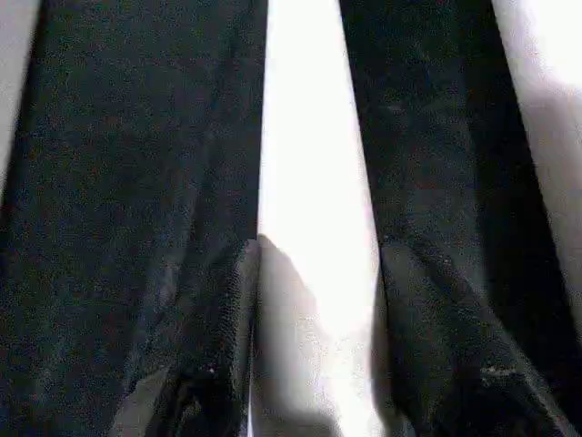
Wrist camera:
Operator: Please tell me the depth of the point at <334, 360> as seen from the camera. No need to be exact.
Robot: About 8 cm.
